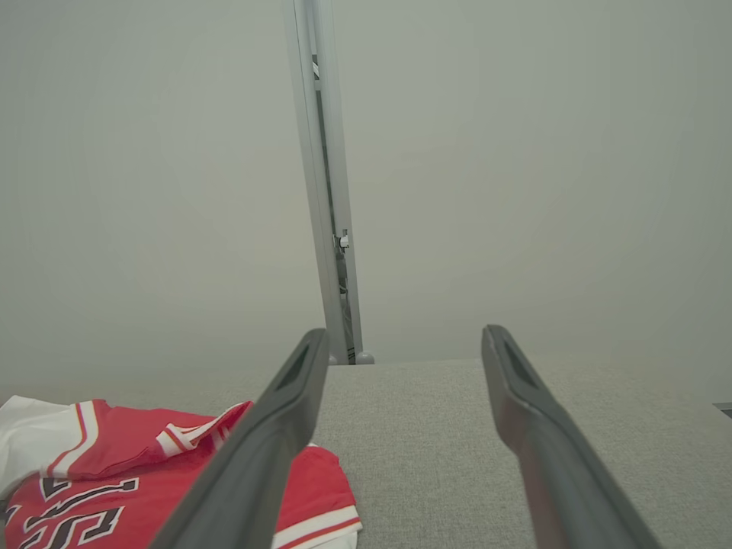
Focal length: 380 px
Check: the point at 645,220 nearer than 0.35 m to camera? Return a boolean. False
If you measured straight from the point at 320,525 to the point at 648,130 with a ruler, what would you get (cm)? 74.3 cm
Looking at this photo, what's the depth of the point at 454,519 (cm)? 24.9 cm
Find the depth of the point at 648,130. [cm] 59.6 cm
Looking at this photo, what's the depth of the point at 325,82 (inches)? 24.8 in
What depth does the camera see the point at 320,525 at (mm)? 235 mm
